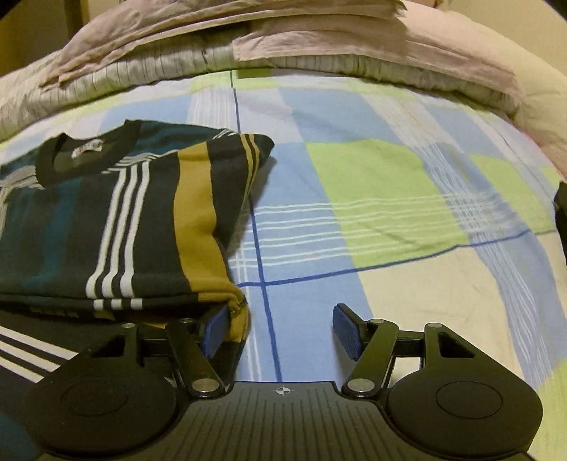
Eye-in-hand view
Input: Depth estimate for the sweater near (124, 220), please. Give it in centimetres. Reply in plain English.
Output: The sweater near (124, 220) has a depth from the camera of 17.6 centimetres.
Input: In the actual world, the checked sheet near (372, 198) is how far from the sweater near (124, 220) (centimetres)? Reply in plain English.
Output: A string stretched from the checked sheet near (372, 198) to the sweater near (124, 220) would measure 22.4 centimetres.
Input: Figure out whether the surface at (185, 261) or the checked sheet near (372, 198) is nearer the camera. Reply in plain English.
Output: Between the surface at (185, 261) and the checked sheet near (372, 198), the nearer to the camera turns out to be the surface at (185, 261).
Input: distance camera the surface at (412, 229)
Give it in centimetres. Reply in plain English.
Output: The z-distance from the camera to the surface at (412, 229) is 23.0 centimetres.
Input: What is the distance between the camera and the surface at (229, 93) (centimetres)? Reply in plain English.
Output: The distance from the camera to the surface at (229, 93) is 35.1 centimetres.
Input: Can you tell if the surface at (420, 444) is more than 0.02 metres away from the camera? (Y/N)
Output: Y
